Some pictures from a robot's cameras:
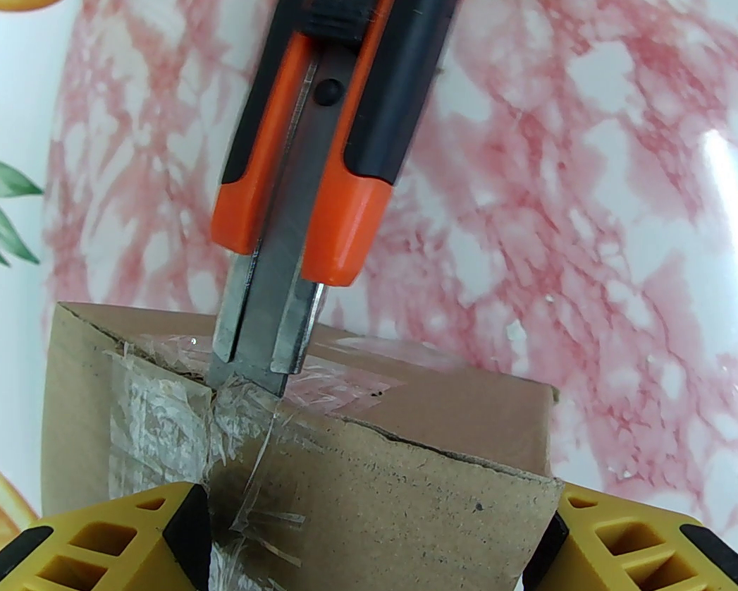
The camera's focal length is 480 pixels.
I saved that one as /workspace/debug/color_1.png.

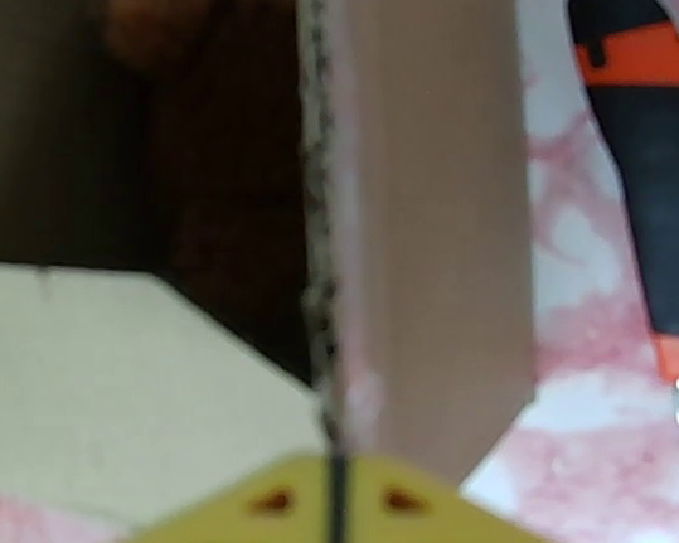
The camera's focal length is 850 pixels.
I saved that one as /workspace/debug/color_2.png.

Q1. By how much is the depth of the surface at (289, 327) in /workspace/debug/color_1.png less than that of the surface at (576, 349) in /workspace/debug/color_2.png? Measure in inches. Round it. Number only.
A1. 9

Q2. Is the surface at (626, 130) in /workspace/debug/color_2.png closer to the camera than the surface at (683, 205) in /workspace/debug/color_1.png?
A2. Nope.

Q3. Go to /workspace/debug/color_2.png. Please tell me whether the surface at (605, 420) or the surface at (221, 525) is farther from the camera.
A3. surface at (605, 420)

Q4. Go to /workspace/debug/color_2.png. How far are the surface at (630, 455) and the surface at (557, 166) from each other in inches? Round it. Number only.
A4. 4

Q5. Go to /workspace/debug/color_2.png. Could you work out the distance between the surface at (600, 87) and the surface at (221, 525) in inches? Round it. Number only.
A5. 9

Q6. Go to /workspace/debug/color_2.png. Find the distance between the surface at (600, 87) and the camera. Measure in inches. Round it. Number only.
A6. 11

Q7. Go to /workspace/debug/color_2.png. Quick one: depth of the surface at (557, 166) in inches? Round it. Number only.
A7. 12

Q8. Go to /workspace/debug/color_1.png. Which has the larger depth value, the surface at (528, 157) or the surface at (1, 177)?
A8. surface at (1, 177)

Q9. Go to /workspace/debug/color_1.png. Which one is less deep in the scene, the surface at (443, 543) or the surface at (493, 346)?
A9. surface at (443, 543)

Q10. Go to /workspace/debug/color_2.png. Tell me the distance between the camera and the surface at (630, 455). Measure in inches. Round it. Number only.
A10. 12

